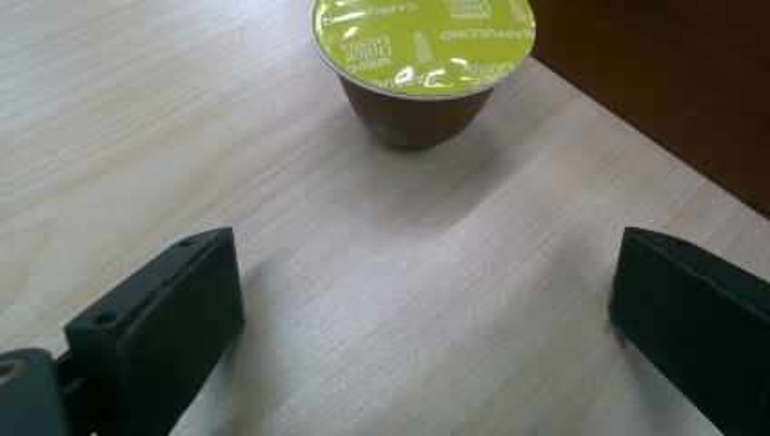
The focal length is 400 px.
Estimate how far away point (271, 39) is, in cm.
14.7
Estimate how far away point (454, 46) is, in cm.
9.0
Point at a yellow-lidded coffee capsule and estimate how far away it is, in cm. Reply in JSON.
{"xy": [431, 49], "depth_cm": 9.0}
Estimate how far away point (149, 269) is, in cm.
6.9
